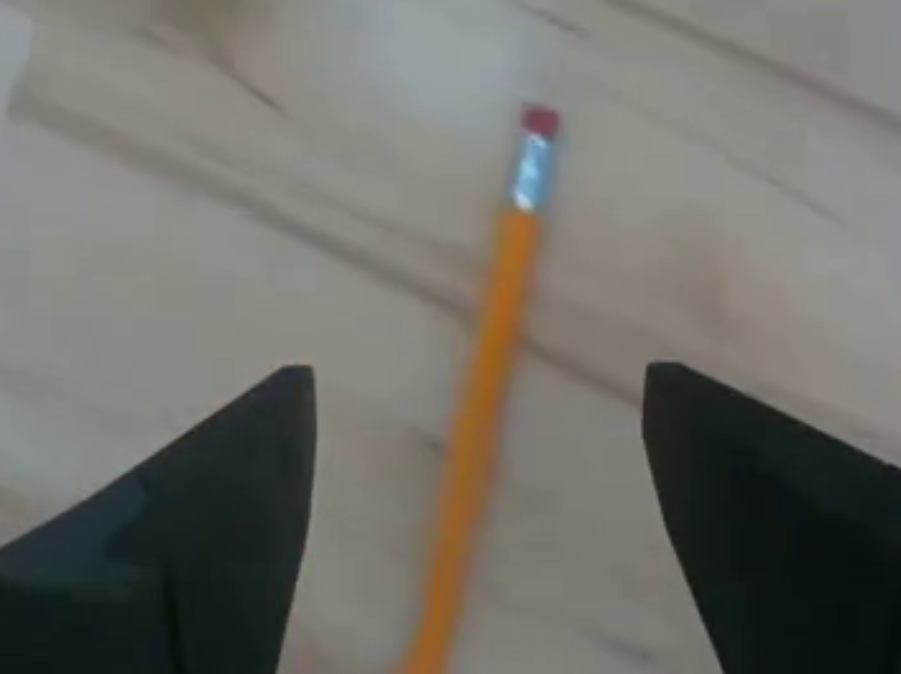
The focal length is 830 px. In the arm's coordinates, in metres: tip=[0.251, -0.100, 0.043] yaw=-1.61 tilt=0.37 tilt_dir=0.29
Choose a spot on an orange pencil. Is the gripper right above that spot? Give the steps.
Orange pencil: at (468, 471)
Going straight down, the gripper lands at: (486, 339)
Error right in the image ≈ -0.004 m
Error up in the image ≈ -0.027 m
Image right, in the arm's axes = (cos(yaw), sin(yaw)) = (cos(-1.61), sin(-1.61)) = (-0.039, -0.999)
Image up, in the arm's axes = (-sin(yaw), cos(yaw)) = (0.999, -0.039)
Move = error right × image right + error up × image up = -0.004 × (-0.039, -0.999) + (-0.027) × (0.999, -0.039) = (-0.027, 0.005) m
New position = tip + move = (0.251, -0.100) + (-0.027, 0.005) = (0.224, -0.095) m
Length of the move = √((-0.027)² + 0.005²) = 0.027 m
Lined up (within 0.02 m)? 0.027 ≥ 0.02, so no
